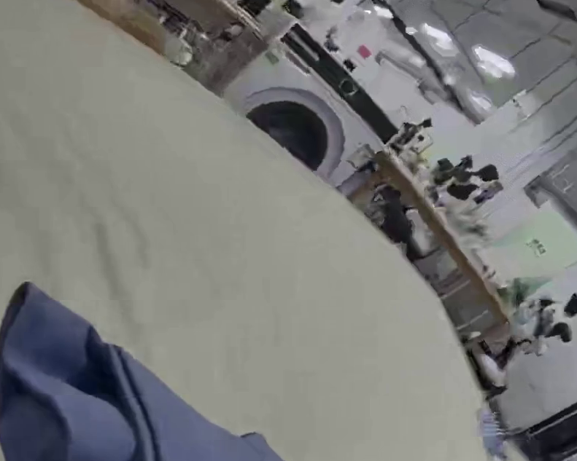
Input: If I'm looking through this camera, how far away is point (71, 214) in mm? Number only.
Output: 302
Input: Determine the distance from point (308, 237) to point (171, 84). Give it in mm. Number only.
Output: 400
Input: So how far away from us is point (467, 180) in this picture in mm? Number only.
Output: 4526
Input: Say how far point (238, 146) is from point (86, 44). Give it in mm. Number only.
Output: 337
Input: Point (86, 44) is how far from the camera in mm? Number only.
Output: 617
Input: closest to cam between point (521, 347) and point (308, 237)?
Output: point (308, 237)
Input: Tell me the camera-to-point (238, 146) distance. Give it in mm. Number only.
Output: 803
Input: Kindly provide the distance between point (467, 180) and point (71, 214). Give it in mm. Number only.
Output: 4791
